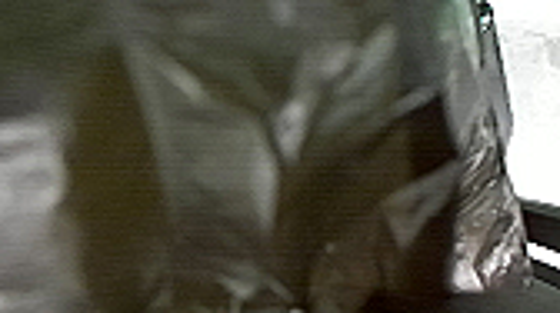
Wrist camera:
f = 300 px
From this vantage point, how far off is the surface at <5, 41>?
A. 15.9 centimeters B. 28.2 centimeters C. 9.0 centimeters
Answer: C.
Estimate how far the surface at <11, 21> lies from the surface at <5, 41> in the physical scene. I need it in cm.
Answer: 0.6 centimeters
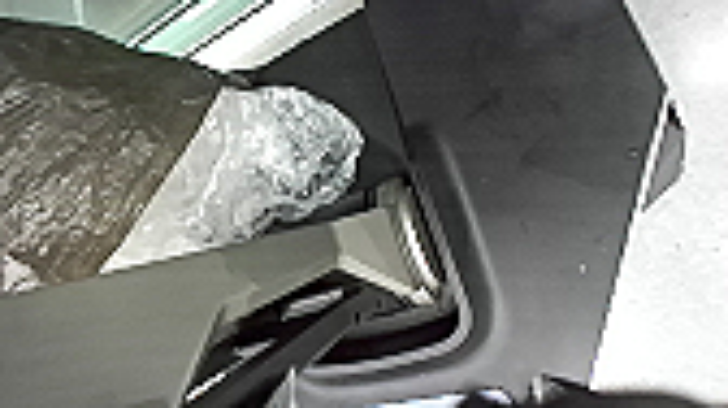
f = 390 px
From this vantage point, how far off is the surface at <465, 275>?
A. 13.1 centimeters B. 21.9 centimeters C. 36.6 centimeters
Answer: C.
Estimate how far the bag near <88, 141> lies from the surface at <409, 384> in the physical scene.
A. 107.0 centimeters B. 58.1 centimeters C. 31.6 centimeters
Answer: C.
